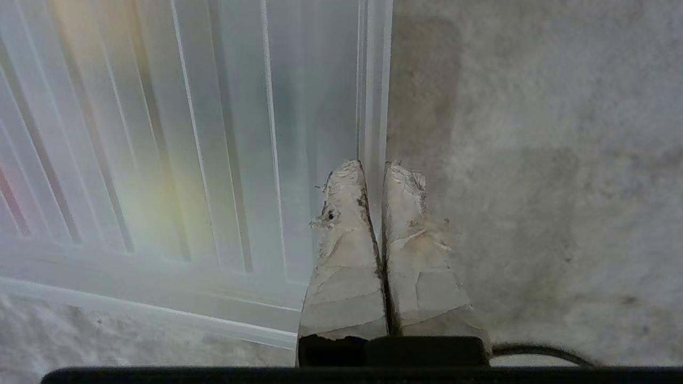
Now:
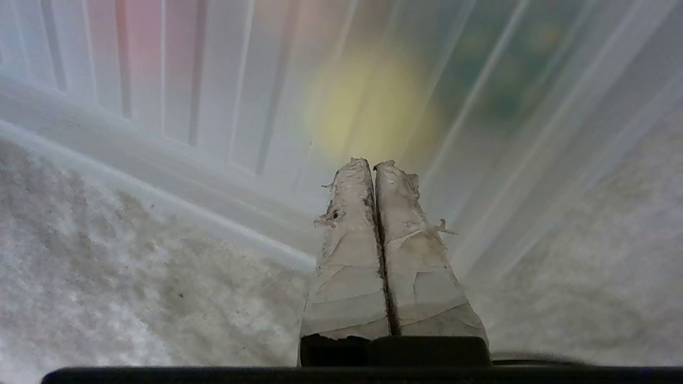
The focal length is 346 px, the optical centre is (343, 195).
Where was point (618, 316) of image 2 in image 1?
[500, 287]
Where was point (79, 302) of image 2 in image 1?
out of view
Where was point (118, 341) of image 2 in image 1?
out of view
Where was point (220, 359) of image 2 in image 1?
out of view
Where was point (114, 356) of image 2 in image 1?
out of view
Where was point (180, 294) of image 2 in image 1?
out of view
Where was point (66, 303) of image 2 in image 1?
out of view
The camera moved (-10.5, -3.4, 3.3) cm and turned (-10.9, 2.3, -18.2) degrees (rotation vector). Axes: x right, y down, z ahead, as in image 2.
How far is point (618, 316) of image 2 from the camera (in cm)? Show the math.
Same point in image 1: (500, 287)
Lens distortion: small
Corrected for the turn = (500, 287) rotated by (10.9, -2.3, 18.2) degrees = (453, 259)
Parallax in x = 453 - 618 = -165 px
Pixels from centre = 453 - 343 = 110 px
Depth = (focal length × move right - pixels from centre × move ahead) / parallax = (346 × (-10.5) - 110 × 3.3) / (-165) = (-3633 - 363) / (-165) = -3996 / (-165) = 24.2 cm
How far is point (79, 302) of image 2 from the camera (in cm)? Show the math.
Same point in image 1: out of view, so can't triangulate
Estimated depth ≈ 41.2 cm
